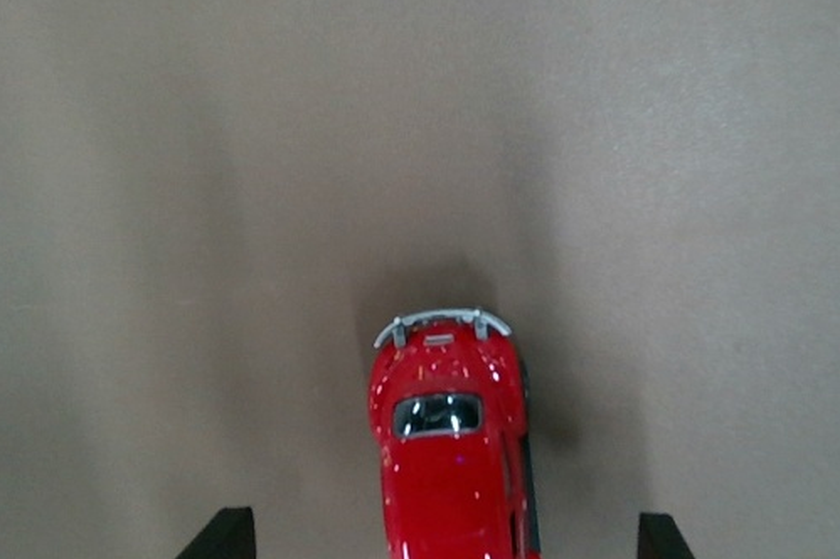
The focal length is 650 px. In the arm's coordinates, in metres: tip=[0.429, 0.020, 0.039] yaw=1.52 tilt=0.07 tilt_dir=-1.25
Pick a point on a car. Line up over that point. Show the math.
Car: pixel (448, 386)
Going straight down, the gripper lands at: (454, 521)
Offset right in the image ≈ -0.002 m
Offset up in the image ≈ 0.033 m
Image right, in the arm's axes = (cos(yaw), sin(yaw)) = (cos(1.52), sin(1.52)) = (0.051, 0.999)
Image up, in the arm's axes = (-sin(yaw), cos(yaw)) = (-0.999, 0.051)
Move = offset right × image right + offset up × image up = -0.002 × (0.051, 0.999) + 0.033 × (-0.999, 0.051) = (-0.033, 0.000) m
New position = tip + move = (0.429, 0.020) + (-0.033, 0.000) = (0.396, 0.020) m
Distance to move = √((-0.033)² + 0.000²) = 0.033 m
Lined up before the move (within 0.02 m)? 0.033 ≥ 0.02, so no
